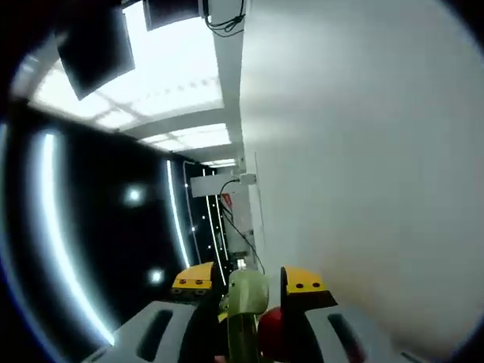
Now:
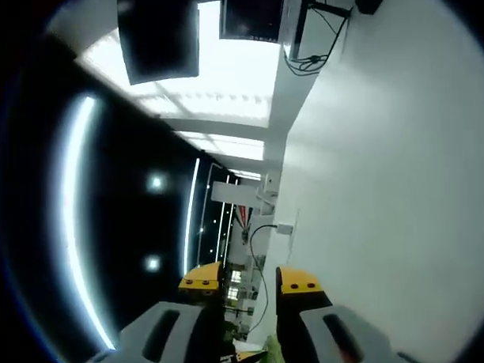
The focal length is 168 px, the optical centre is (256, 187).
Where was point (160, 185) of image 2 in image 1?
[139, 196]
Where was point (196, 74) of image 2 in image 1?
[132, 68]
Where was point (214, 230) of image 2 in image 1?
[206, 226]
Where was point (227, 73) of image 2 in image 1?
[168, 65]
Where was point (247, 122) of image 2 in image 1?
[202, 108]
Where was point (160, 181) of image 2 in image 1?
[138, 192]
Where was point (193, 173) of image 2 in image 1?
[168, 176]
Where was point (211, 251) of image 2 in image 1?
[209, 246]
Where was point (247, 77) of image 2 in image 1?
[188, 62]
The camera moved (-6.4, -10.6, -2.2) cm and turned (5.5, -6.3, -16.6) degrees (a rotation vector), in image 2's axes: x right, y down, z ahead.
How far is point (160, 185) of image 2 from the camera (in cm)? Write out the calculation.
Same point in image 1: (139, 196)
Lens distortion: too large to triangulate
Estimated depth ~ 299.4 cm
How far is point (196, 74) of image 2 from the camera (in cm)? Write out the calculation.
Same point in image 1: (132, 68)
Lens distortion: too large to triangulate
Estimated depth ~ 48.6 cm
